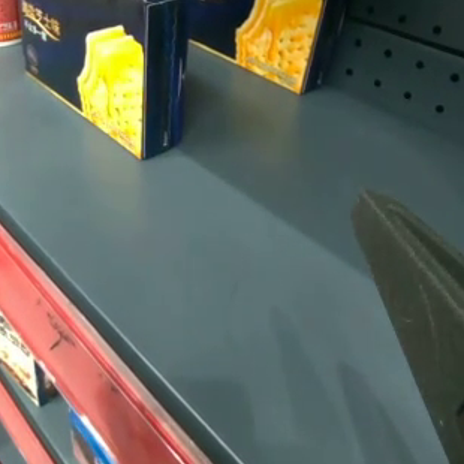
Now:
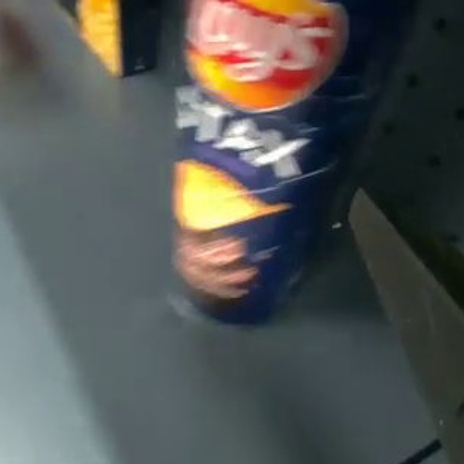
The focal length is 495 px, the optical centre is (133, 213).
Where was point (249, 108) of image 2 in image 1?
out of view
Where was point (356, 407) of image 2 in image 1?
out of view
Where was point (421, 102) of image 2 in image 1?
out of view
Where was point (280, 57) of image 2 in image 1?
out of view
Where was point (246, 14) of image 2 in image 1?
out of view
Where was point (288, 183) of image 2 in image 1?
out of view
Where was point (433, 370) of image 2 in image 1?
on the gripper
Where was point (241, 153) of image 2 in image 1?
out of view
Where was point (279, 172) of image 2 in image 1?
out of view
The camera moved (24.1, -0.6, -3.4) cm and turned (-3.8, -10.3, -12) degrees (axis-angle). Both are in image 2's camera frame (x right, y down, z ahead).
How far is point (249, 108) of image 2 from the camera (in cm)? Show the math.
In image 1: out of view, so can't triangulate
Estimated depth: about 17.0 cm
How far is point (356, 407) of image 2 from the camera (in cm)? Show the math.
In image 1: out of view, so can't triangulate
Estimated depth: about 25.6 cm
